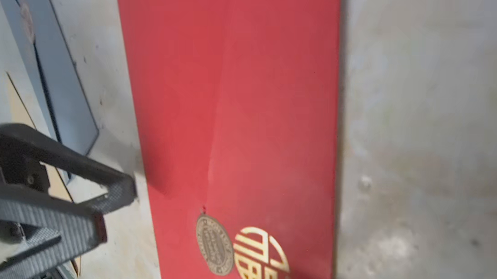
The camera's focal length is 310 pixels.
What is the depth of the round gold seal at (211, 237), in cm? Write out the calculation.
Physical size ≈ 2.4 cm
Edge pixels: (200, 215), (229, 272)
Size in pixels = √((229 − 200)² + (272 − 215)²) = 64 px
Distance from the camera = focal length × physical size / size in pixels = 310 × 2.4 / 64 = 11.6 cm
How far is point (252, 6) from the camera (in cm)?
8.2
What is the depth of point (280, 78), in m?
0.082
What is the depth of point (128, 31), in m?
0.130
